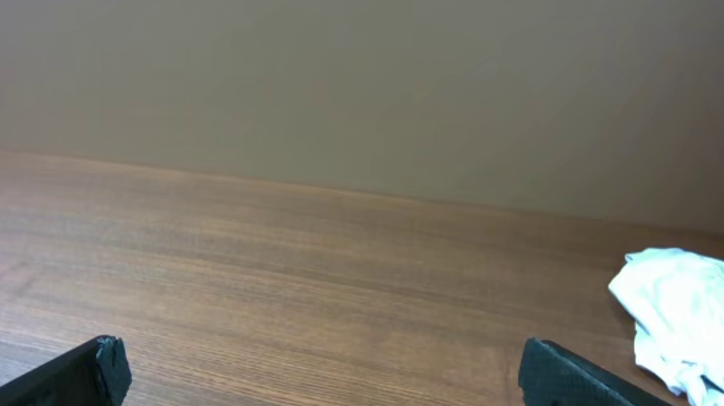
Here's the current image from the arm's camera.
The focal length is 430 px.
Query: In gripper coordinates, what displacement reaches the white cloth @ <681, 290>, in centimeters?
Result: 30.9 right; 15.3 down; 23.4 forward
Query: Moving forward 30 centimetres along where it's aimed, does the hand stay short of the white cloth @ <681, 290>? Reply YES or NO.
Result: NO
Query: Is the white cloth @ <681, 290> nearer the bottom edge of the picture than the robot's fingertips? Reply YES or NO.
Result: NO
